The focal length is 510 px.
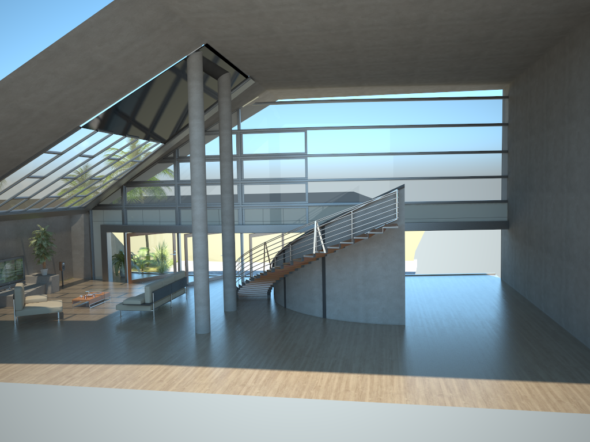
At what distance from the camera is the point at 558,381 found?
30.3 ft

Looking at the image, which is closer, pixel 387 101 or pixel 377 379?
pixel 377 379

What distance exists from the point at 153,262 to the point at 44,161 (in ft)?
25.2

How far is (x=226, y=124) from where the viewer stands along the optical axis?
1469 centimetres

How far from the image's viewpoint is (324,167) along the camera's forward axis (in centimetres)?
1845

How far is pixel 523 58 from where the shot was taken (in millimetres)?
14468

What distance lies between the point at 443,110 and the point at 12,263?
15879 mm

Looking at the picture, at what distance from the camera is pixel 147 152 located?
17.8 meters

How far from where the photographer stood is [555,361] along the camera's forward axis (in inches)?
405

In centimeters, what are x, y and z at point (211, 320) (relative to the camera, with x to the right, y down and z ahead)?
(-230, 274, 1400)

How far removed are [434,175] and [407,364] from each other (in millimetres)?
9702

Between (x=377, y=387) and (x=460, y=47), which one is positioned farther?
(x=460, y=47)

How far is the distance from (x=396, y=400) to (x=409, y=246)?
2248 cm

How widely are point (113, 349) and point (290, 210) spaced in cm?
871

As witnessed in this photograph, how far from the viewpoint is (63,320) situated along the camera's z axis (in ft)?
47.1

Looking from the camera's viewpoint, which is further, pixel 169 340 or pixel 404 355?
pixel 169 340

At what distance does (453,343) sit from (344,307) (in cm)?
312

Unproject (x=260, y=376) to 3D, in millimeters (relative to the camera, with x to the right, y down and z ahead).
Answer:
(-666, 2977, 9761)

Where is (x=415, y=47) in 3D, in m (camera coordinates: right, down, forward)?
(3.08, -4.44, 13.05)

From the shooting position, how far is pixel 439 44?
42.1 feet

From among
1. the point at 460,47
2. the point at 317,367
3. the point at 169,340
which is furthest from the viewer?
the point at 460,47

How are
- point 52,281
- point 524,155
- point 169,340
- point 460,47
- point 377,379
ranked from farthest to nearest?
point 52,281, point 524,155, point 460,47, point 169,340, point 377,379

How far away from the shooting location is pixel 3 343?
1225 centimetres
